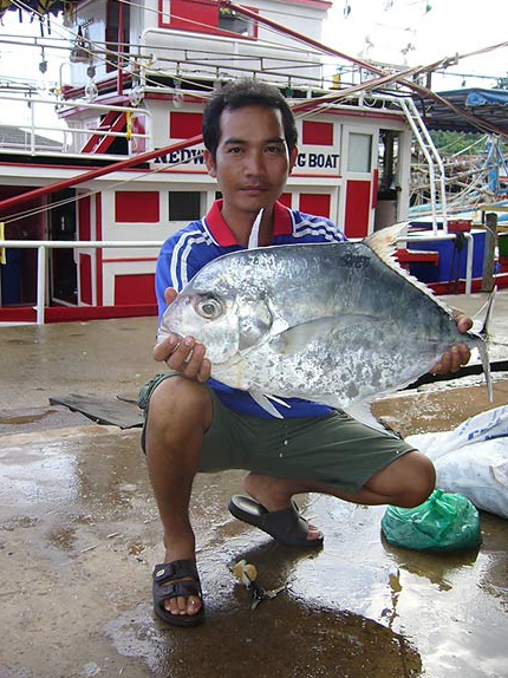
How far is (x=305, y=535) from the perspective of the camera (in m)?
2.26

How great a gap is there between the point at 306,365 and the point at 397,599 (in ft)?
2.61

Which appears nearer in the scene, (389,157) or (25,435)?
(25,435)

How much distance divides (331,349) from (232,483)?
1207mm

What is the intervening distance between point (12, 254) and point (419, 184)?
740 inches

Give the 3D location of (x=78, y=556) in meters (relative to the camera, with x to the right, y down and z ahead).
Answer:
(-0.56, 0.69, 2.14)

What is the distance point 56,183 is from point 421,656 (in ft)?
27.5

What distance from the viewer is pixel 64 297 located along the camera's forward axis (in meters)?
10.8

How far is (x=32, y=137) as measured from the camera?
858cm

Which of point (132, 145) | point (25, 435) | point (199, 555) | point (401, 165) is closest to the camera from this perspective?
point (199, 555)

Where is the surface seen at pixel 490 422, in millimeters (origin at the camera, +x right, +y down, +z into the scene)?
(942, 332, 2683)

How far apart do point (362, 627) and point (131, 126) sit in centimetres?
896

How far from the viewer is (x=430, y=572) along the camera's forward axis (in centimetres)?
215

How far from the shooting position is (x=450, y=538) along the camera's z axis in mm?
2236

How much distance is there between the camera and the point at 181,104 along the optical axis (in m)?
9.74

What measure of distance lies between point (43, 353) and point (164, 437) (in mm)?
4205

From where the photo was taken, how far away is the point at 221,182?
2201 millimetres

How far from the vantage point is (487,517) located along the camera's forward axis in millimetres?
2522

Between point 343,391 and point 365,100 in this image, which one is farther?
point 365,100

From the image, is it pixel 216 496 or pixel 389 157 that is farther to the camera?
pixel 389 157

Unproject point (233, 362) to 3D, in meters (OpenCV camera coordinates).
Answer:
(-0.05, 0.06, 1.68)

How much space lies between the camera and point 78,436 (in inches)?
129

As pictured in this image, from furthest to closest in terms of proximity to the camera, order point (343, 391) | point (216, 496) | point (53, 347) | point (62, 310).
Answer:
point (62, 310) → point (53, 347) → point (216, 496) → point (343, 391)
